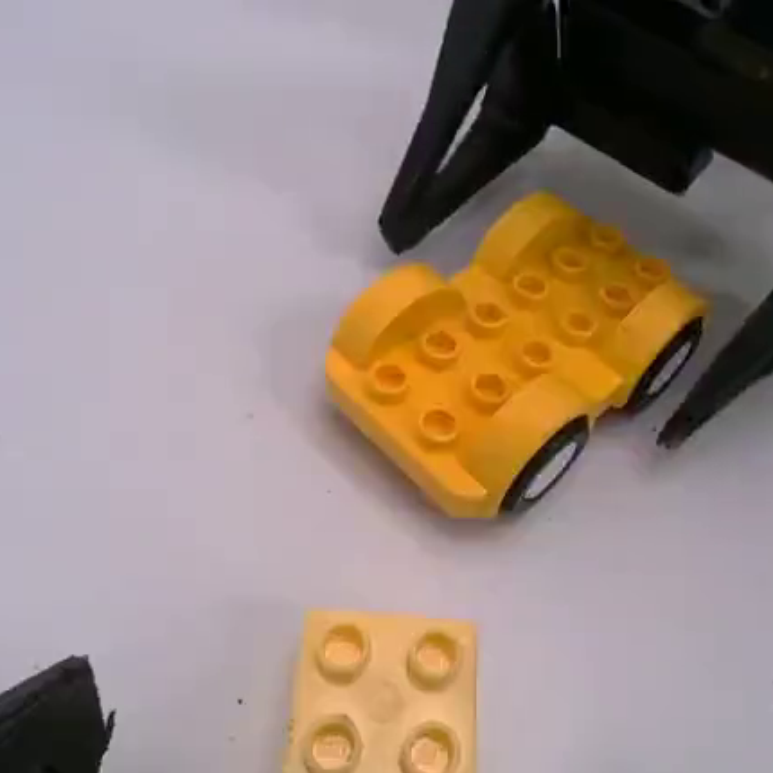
How far is the pale block laterally from where the fingertips are (centimeters)? Tell me briefly.
That's 1.1 centimeters to the left.
the depth at the pale block (centimeters)? Tell me briefly.
Its depth is about 11.6 centimeters.
vertical offset, wrist-cam image, gripper line to the pale block
(Unit: centimeters) Tell me briefly.
You need 2.3 centimeters down.
